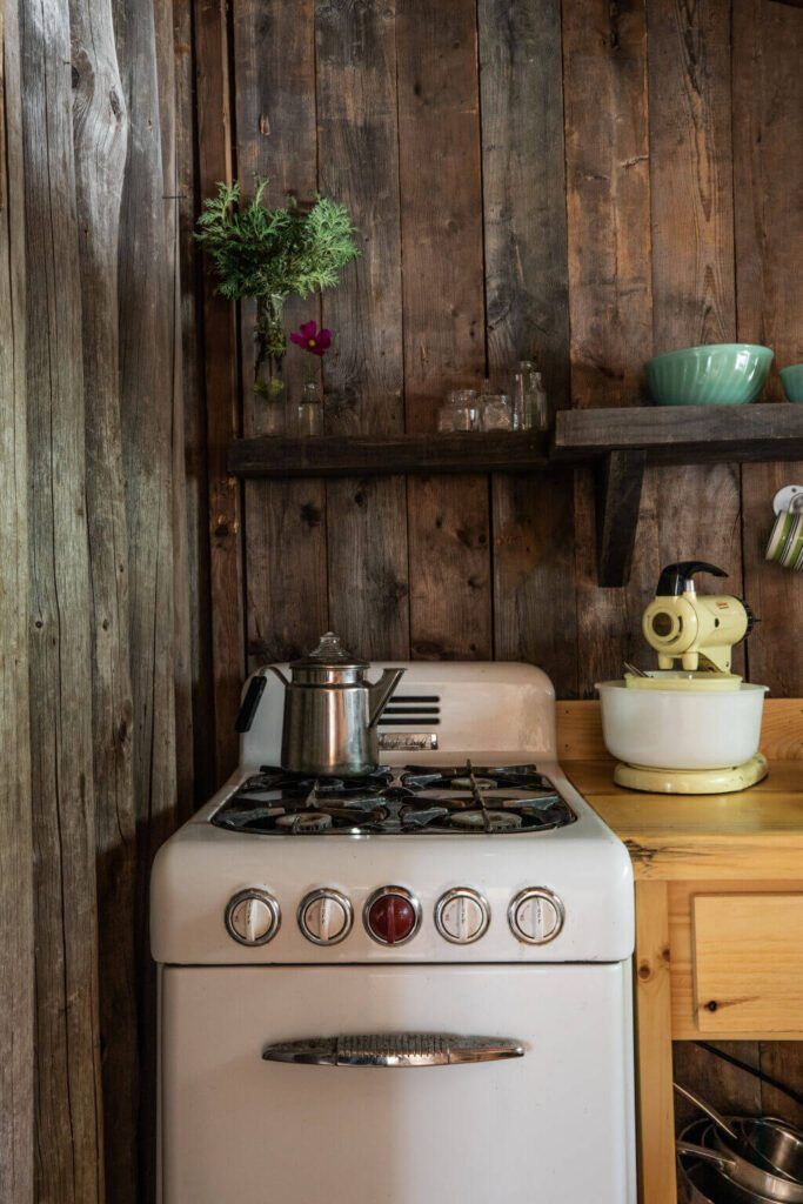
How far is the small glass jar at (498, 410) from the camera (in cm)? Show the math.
Endpoints: (496, 393), (496, 431)
True size ≈ 6.9 cm
Size in the image = 431 − 393 = 38 px
Focal length ≈ 830 px
Distance from the camera = focal length × true size / size in the image = 830 × 6.9 / 38 = 150.7 cm
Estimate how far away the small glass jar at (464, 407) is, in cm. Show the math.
Endpoints: (465, 389), (467, 431)
True size ≈ 7.9 cm
Size in the image = √((467 − 465)² + (431 − 389)²) = 42 px
Distance from the camera = focal length × true size / size in the image = 830 × 7.9 / 42 = 156.1 cm
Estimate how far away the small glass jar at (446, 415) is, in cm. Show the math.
Endpoints: (450, 391), (449, 433)
True size ≈ 7.8 cm
Size in the image = √((450 − 449)² + (433 − 391)²) = 42 px
Distance from the camera = focal length × true size / size in the image = 830 × 7.8 / 42 = 154.1 cm
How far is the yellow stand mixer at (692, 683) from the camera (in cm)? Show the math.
Endpoints: (690, 560), (690, 796)
True size ≈ 38.2 cm
Size in the image = 796 − 560 = 236 px
Distance from the camera = focal length × true size / size in the image = 830 × 38.2 / 236 = 134.3 cm
